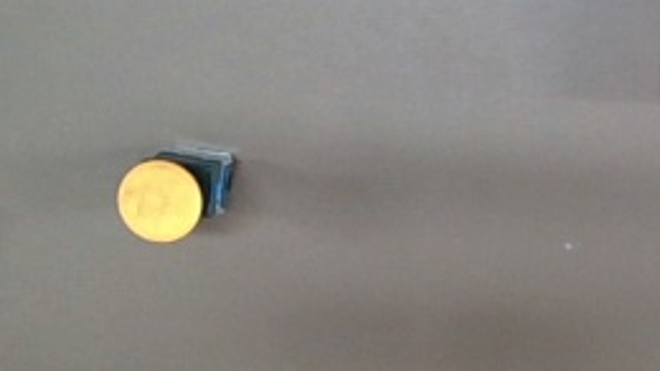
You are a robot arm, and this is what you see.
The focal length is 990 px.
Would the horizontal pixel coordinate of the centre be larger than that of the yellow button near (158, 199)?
Yes.
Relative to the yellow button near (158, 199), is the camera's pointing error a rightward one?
Yes.
